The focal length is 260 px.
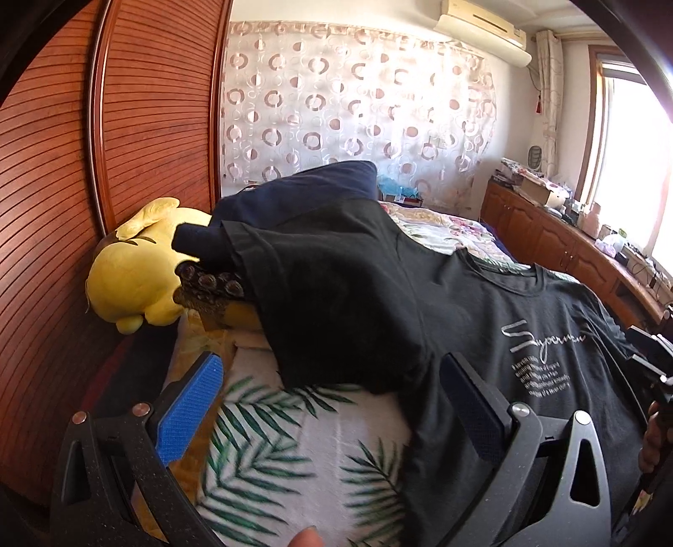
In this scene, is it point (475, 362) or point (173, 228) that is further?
point (173, 228)

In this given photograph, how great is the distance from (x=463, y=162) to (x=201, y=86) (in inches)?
76.23

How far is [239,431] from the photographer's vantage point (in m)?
0.155

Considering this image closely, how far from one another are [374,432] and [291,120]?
6.610 feet

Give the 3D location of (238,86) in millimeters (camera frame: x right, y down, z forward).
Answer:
(-699, -1486, 1452)

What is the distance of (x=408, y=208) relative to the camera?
4.574 ft

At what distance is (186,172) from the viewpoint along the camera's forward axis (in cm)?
80.7

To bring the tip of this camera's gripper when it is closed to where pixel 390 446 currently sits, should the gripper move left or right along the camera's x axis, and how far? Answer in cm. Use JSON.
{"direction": "right", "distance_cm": 4.3}

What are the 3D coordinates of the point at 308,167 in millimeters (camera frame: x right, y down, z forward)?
(-178, -893, 1866)

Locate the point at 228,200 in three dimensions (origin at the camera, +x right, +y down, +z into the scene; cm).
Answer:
(-10.9, -8.9, 25.1)

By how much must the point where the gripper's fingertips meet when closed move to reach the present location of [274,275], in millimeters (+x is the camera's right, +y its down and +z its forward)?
(-38, -40, 41)

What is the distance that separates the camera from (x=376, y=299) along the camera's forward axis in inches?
7.08

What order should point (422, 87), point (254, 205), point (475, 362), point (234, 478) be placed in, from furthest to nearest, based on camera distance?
1. point (422, 87)
2. point (254, 205)
3. point (475, 362)
4. point (234, 478)

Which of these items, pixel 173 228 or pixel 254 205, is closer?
pixel 254 205

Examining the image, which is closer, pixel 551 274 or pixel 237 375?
pixel 237 375

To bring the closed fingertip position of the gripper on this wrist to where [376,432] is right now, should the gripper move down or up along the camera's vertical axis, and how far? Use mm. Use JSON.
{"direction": "down", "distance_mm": 73}

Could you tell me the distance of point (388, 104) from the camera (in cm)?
158.2

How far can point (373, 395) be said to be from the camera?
0.193 meters

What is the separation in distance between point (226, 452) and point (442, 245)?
115.7cm

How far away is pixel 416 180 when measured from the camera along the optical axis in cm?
190.9

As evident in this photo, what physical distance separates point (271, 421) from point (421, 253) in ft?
0.952

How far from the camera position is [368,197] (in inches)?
10.96

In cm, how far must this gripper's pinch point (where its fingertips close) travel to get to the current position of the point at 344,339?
5.4

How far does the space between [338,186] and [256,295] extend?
16.8 cm

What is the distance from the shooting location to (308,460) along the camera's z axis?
0.475 feet

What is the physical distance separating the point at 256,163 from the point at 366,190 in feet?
6.095

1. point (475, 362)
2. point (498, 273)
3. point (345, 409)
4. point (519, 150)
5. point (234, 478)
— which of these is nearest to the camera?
point (234, 478)
